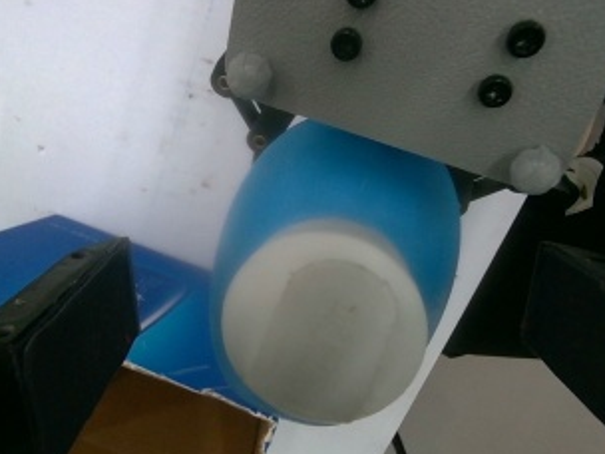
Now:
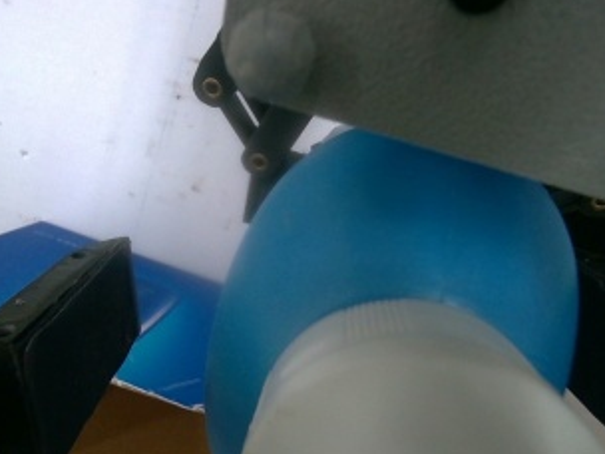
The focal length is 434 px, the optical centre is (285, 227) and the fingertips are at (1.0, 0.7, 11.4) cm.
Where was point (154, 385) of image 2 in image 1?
[165, 369]
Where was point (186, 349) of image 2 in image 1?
[195, 337]
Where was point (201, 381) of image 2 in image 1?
[210, 368]
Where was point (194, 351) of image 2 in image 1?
[203, 339]
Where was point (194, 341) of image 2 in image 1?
[203, 330]
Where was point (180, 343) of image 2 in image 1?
[190, 331]
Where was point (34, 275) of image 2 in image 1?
[39, 272]
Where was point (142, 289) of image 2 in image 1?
[151, 282]
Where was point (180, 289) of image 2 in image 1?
[188, 281]
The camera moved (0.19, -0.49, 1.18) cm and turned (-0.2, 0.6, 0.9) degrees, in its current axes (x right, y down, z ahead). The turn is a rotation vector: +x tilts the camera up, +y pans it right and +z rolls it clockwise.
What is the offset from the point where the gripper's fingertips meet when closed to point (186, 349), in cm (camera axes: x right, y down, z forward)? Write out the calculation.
Match in image 1: (195, 337)
Lens distortion: small
Without the rotation = (195, 337) rotated by (0.2, -0.6, -0.9) degrees = (192, 337)
Parallax in y = 337 - 349 = -12 px
Pixels from centre = 337 - 227 = 110 px
Depth = (focal length * move down - pixels from centre * move ahead) / parallax = (434 * (-0.49) - 110 * 1.18) / (-12) = (-212.66 - 129.8) / (-12) = -342.46 / (-12) = 28.5 cm
Right of the camera = (x - centre x) * depth / focal length = (186 - 285) * 28.5 / 434 = -6.5 cm
Down from the camera = (y - centre y) * depth / focal length = (349 - 227) * 28.5 / 434 = 8.0 cm
Offset = (right, down, depth) - fingertips = (-6.5, 8.0, 28.5) - (1.0, 0.7, 11.4) = (-7.5, 7.3, 17.1) cm
Would closing now pinch that exact spot? no
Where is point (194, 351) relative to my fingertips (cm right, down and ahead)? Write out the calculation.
Match in image 1: (203, 339)
Lens distortion: small
Without the rotation = (203, 339) rotated by (0.2, -0.6, -0.9) degrees = (200, 339)
Parallax in y = 339 - 351 = -12 px
Pixels from centre = 339 - 227 = 112 px
Depth = (focal length * move down - pixels from centre * move ahead) / parallax = (434 * (-0.49) - 112 * 1.18) / (-12) = (-212.66 - 132.16) / (-12) = -344.82 / (-12) = 28.7 cm
Right of the camera = (x - centre x) * depth / focal length = (194 - 285) * 28.7 / 434 = -6.0 cm
Down from the camera = (y - centre y) * depth / focal length = (351 - 227) * 28.7 / 434 = 8.2 cm
Offset = (right, down, depth) - fingertips = (-6.0, 8.2, 28.7) - (1.0, 0.7, 11.4) = (-7.0, 7.5, 17.3) cm
Would closing now pinch that exact spot? no
